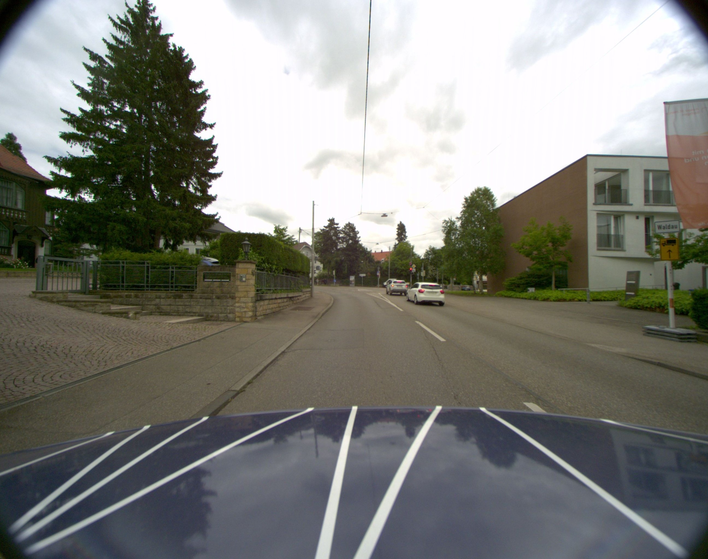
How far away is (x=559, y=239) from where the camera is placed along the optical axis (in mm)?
17342

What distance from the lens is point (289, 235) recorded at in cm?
2552

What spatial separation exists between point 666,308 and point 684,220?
5309 millimetres

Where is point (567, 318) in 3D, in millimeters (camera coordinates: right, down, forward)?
(9100, 1573, 10661)

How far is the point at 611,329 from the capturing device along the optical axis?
8377 millimetres

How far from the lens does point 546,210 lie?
2104cm

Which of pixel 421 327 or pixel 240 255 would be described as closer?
pixel 421 327

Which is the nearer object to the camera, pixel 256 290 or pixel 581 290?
pixel 256 290

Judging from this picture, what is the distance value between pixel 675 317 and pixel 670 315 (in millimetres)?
349

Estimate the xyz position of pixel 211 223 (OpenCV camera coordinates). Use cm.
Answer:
(-1246, -508, 2159)

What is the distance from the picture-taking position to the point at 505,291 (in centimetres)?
2239

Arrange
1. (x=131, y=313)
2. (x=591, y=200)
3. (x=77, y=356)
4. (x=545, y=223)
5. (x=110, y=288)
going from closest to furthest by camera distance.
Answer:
1. (x=77, y=356)
2. (x=131, y=313)
3. (x=110, y=288)
4. (x=591, y=200)
5. (x=545, y=223)

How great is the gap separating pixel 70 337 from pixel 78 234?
16778 mm

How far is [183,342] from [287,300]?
6.47 metres

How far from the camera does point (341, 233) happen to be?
64226mm

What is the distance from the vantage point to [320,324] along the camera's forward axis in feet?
32.1

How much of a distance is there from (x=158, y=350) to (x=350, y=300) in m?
15.4

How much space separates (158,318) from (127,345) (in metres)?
3.43

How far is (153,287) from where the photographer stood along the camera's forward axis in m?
8.85

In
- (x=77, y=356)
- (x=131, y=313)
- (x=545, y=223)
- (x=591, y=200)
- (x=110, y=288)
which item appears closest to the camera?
(x=77, y=356)

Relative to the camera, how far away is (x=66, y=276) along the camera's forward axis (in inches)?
315

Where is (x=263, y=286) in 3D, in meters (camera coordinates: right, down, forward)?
(-3.69, 0.18, 10.02)
